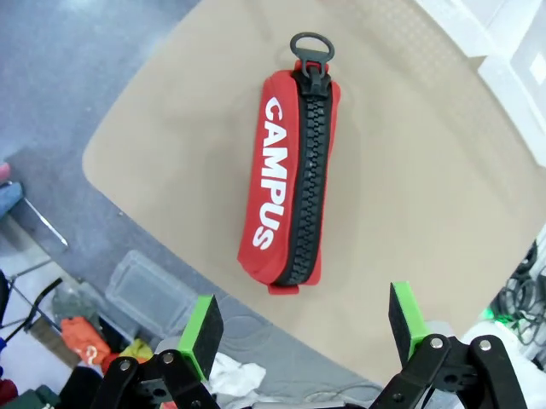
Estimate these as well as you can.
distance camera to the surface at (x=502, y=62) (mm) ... 261
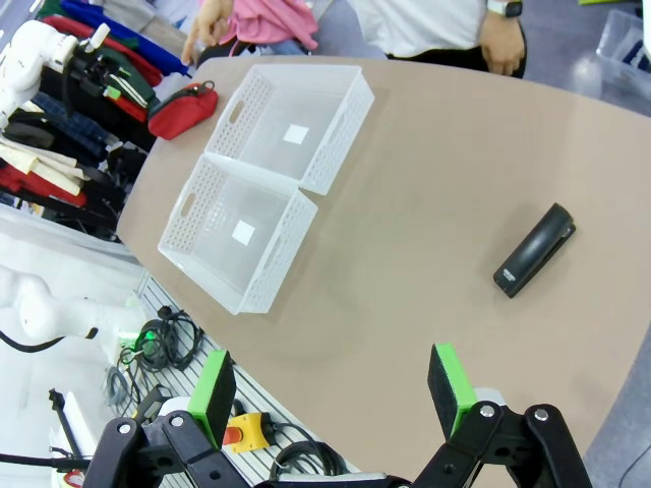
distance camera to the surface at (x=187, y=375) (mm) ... 857
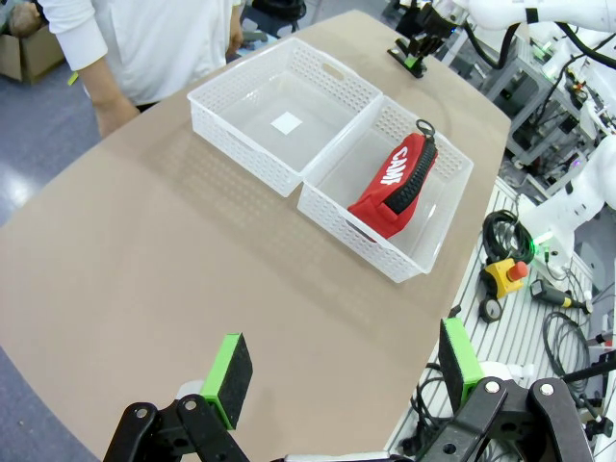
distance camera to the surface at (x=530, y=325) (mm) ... 734
